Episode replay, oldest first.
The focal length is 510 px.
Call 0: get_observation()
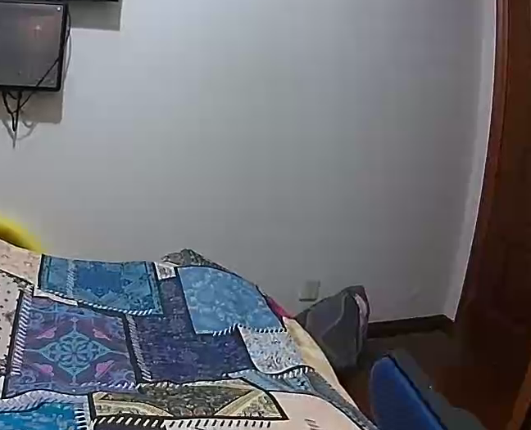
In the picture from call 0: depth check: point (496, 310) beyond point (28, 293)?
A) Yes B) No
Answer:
A
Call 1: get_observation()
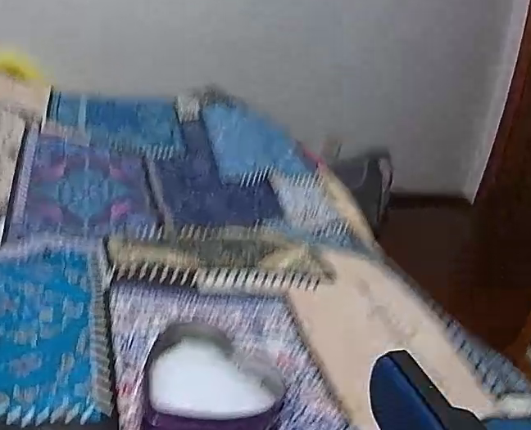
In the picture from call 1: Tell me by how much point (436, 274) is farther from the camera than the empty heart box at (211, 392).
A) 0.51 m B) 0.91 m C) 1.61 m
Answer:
C
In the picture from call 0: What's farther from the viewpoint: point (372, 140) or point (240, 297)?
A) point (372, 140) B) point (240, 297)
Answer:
A
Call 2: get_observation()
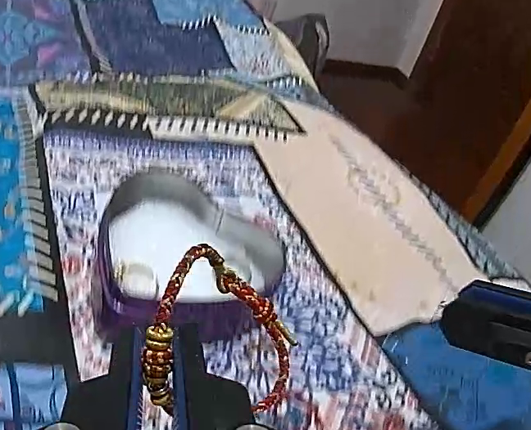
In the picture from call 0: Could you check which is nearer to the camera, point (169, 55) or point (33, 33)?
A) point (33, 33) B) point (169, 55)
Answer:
A
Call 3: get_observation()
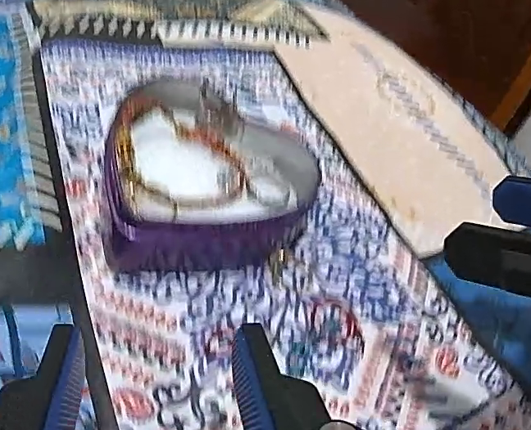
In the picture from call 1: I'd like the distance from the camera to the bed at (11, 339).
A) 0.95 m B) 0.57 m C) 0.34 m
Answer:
C
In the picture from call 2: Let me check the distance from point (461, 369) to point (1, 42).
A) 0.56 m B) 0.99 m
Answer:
A
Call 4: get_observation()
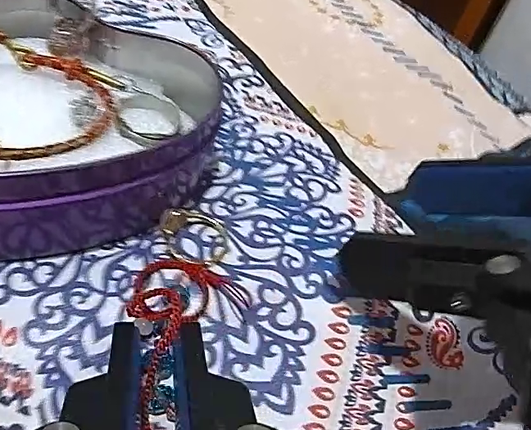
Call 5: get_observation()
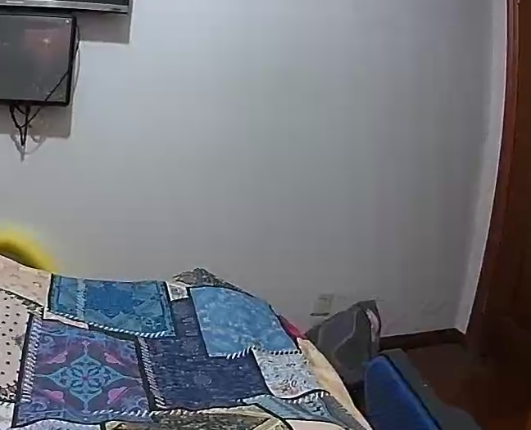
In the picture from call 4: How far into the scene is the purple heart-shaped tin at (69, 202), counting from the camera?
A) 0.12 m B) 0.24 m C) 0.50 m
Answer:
A
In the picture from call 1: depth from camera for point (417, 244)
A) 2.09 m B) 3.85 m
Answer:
A
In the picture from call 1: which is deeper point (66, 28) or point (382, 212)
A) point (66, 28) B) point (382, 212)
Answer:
B
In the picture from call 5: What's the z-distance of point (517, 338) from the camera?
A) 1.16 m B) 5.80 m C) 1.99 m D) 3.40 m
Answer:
C
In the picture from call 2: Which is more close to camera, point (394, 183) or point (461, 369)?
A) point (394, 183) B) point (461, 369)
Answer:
B
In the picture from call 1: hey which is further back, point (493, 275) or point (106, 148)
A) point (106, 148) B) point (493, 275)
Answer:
B
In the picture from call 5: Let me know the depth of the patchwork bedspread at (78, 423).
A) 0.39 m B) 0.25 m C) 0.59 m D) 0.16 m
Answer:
C
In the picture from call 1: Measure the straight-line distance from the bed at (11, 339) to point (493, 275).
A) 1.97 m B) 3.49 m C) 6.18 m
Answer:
A
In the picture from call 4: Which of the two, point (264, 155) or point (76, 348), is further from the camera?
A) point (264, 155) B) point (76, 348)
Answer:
A
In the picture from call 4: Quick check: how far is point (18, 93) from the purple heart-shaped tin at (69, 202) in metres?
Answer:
0.05 m.
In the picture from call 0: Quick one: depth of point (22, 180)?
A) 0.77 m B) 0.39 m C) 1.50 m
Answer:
C
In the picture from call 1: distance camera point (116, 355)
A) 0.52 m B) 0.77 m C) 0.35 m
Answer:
C
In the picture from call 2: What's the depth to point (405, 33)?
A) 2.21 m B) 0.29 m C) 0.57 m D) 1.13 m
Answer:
A
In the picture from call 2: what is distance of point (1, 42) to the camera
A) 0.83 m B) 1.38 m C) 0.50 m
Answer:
C
